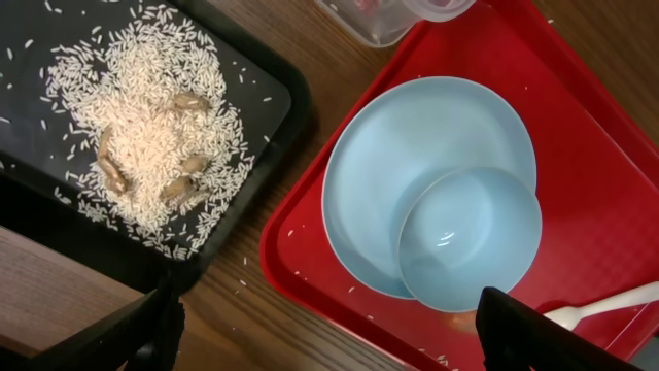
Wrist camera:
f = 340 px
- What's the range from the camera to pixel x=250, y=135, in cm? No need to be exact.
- 25cm
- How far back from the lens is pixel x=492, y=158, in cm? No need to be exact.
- 29cm
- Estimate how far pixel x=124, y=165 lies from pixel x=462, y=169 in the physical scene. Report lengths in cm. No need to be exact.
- 27cm
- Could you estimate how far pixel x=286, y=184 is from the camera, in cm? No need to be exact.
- 27cm
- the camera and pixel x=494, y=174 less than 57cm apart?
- yes
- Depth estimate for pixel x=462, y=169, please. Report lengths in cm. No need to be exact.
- 29cm
